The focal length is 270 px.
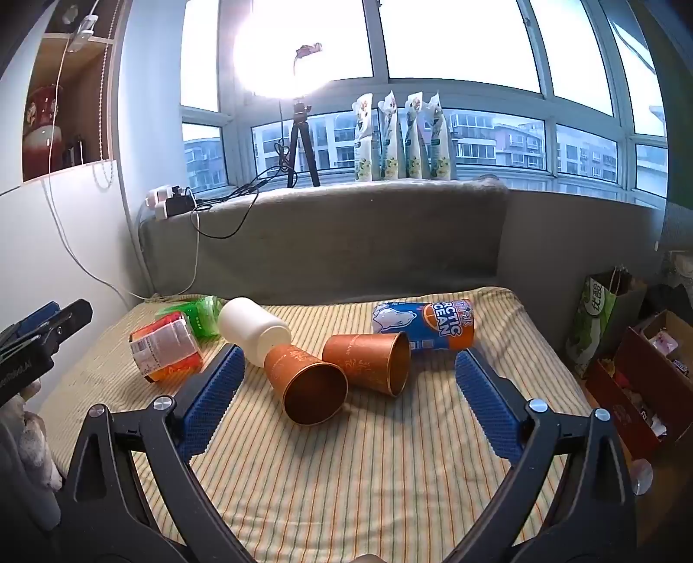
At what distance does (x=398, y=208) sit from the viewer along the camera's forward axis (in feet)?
1.502

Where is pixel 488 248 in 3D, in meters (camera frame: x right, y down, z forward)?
(0.274, -0.050, 0.467)

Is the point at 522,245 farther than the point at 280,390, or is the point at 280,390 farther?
the point at 522,245

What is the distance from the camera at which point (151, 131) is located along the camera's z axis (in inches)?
21.95

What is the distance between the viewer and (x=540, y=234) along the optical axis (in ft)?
1.452

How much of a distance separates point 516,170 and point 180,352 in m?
1.461

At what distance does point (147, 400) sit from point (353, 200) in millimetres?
464

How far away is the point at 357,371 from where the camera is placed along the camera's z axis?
259 millimetres

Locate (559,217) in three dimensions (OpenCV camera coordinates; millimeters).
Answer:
(445, -120, 423)

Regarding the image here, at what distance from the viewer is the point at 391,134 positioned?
56.3 cm

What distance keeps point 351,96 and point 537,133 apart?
3.169 ft

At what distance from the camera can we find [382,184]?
0.458 m

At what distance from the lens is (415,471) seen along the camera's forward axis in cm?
17.9

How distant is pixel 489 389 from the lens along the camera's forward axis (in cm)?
7.4

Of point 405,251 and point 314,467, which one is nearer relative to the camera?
point 314,467

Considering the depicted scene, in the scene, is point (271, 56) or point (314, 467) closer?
point (314, 467)

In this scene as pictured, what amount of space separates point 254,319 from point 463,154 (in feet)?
4.085

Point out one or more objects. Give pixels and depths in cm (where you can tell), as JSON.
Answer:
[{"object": "bag", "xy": [596, 321]}, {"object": "blue Arctic Ocean cup", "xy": [427, 325], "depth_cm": 29.9}]
